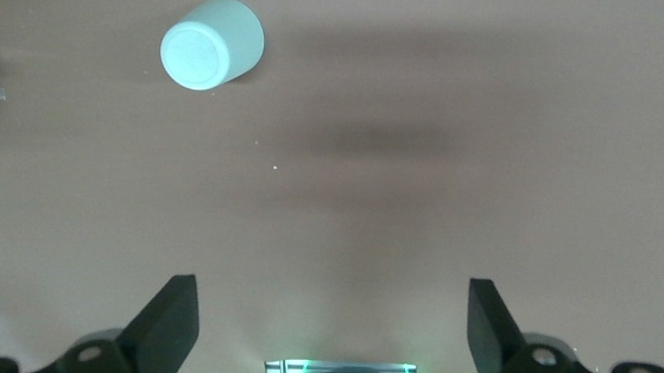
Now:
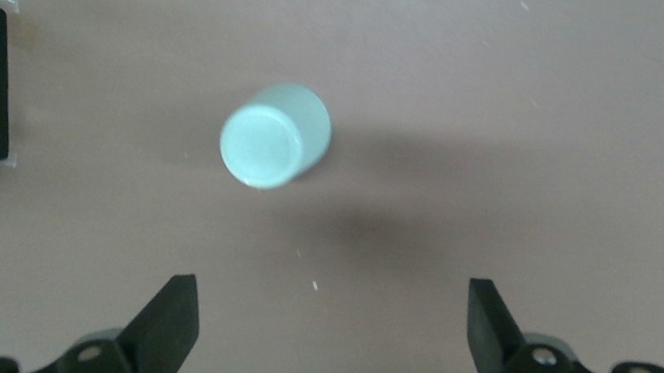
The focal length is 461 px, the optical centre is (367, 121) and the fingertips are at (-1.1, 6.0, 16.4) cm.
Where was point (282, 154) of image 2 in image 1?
[213, 61]
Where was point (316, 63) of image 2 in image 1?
out of view
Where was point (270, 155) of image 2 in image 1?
[202, 62]
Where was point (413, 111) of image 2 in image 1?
[332, 8]
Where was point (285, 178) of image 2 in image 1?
[220, 81]
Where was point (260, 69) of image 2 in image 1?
out of view
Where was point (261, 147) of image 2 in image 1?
[194, 57]
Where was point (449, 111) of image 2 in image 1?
[364, 4]
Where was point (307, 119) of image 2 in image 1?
[231, 28]
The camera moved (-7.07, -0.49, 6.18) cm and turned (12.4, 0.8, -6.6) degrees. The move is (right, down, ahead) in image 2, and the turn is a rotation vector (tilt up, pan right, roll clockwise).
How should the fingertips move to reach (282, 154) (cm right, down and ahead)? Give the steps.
In image 1: (213, 61)
Lens distortion: small
With the camera's turn undone = (213, 61) rotated by (-12.4, -0.8, 6.6) degrees = (209, 143)
Shift in x = 209 - 282 = -73 px
Pixels from centre = 209 - 367 = -158 px
Depth = (focal length * move right - pixels from centre * move ahead) / shift = (461 * (-7.07) - (-158) * 6.18) / (-73) = (-3259.27 - (-976.44)) / (-73) = -2282.83 / (-73) = 31.3 cm
Right of the camera = (x - centre x) * depth / focal length = (282 - 367) * 31.3 / 461 = -5.8 cm
Down from the camera = (y - centre y) * depth / focal length = (154 - 121) * 31.3 / 461 = 2.2 cm
Offset = (right, down, depth) - fingertips = (-5.8, 2.2, 31.3) - (-1.1, 6.0, 16.4) = (-4.7, -3.8, 14.9) cm
Between the fingers? no
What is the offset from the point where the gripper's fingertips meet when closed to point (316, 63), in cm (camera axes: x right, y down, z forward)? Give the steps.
In image 1: out of view, so can't triangulate
Depth ≈ 38.0 cm
Right of the camera = (x - centre x) * depth / focal length = (316 - 367) * 38.0 / 461 = -4.2 cm
Down from the camera = (y - centre y) * depth / focal length = (63 - 121) * 38.0 / 461 = -4.8 cm
Offset = (right, down, depth) - fingertips = (-4.2, -4.8, 38.0) - (-1.1, 6.0, 16.4) = (-3.1, -10.8, 21.6) cm
Between the fingers? no
